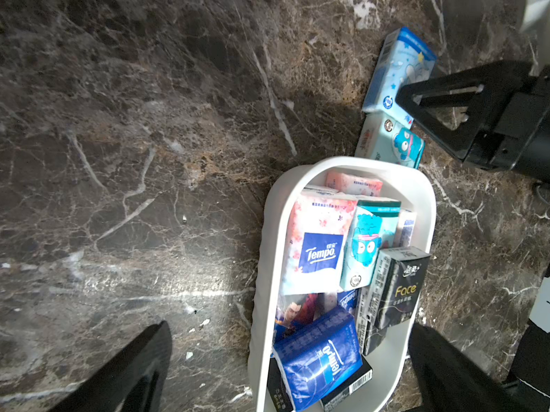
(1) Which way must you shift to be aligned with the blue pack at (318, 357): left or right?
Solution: Right.
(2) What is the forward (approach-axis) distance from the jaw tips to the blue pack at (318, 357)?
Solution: 2.3 inches.
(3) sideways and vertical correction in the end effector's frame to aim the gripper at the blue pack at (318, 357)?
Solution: 0.8 inches to the right, 4.2 inches down.
